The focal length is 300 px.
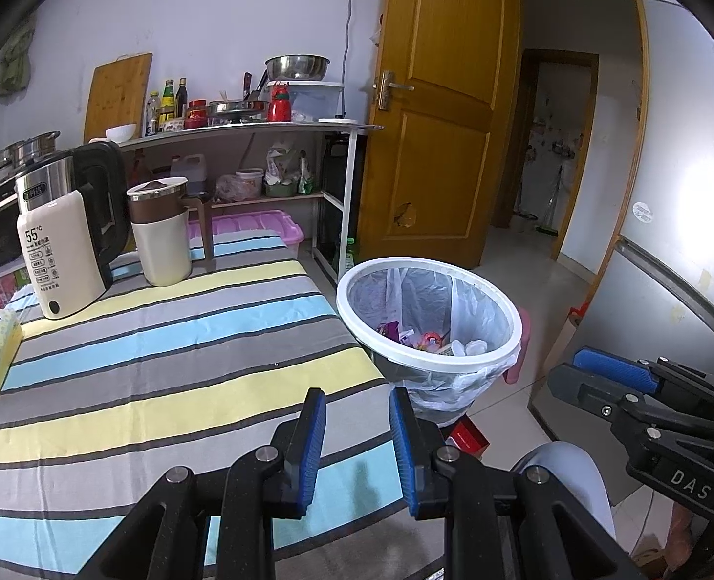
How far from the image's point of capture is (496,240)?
2.39 meters

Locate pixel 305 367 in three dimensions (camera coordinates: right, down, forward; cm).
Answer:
(-4.7, 6.9, 26.3)

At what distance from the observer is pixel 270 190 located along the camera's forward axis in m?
1.23

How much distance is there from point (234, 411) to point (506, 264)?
6.993 feet

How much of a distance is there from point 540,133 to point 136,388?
3.70 meters

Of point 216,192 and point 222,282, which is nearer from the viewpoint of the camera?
point 222,282

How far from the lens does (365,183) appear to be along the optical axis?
123.9 centimetres

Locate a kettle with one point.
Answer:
(66, 230)

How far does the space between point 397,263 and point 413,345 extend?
5.27 inches

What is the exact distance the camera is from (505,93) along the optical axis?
3.933 feet

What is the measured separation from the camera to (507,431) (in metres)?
0.77

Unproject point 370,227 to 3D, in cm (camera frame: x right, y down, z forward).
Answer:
(6.2, -28.6, 135.3)

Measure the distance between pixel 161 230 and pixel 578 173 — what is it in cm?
272.6

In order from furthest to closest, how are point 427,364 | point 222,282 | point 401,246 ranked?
point 401,246
point 222,282
point 427,364

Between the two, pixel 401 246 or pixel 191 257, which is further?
pixel 401 246

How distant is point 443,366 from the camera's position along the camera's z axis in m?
0.27

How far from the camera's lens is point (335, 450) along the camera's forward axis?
0.629 ft

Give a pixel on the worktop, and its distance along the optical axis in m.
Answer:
(168, 367), 0.236 m

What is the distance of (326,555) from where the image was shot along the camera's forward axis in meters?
0.12

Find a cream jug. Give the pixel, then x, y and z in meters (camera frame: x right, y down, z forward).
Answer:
[161, 230], at (-0.246, -0.080, 0.317)
